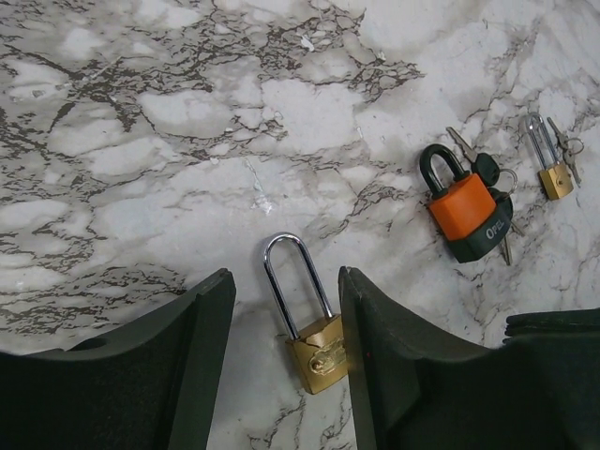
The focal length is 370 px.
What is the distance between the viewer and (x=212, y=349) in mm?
111

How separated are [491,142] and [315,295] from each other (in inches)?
7.58

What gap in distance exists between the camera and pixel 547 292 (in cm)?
28.3

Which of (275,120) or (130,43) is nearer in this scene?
(130,43)

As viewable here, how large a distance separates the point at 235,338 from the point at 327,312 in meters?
0.05

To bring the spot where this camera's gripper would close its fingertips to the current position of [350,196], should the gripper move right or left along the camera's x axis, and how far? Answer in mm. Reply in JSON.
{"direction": "right", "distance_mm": 33}

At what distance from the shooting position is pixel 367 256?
0.20 m

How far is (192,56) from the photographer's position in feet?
0.56

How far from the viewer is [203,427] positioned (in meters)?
0.10

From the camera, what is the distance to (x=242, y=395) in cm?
15.8

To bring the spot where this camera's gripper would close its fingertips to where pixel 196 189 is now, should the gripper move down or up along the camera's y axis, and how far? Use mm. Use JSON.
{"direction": "up", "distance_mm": 36}

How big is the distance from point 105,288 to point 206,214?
5.0 cm

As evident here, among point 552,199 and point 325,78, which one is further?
point 552,199

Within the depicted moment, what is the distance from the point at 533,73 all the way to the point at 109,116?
1.134ft

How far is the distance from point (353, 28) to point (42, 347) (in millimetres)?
226

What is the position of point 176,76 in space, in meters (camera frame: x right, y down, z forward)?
(-0.057, -0.069, 0.165)

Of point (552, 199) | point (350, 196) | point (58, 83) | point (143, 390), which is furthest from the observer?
point (552, 199)

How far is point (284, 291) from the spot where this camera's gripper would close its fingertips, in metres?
0.03

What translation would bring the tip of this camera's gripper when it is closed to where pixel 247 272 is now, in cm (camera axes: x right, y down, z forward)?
(-1.8, 0.1, 1.8)

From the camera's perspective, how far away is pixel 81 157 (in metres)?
0.14

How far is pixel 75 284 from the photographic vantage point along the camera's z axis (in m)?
0.14

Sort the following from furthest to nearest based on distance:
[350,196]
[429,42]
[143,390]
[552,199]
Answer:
1. [552,199]
2. [429,42]
3. [350,196]
4. [143,390]

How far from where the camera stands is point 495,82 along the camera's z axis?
29.1cm

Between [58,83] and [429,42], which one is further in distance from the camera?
[429,42]

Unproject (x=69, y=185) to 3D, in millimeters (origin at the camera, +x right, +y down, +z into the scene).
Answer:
(-89, -17, 138)

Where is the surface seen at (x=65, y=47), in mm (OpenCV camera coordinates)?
(-95, -73, 144)

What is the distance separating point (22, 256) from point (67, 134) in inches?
1.90
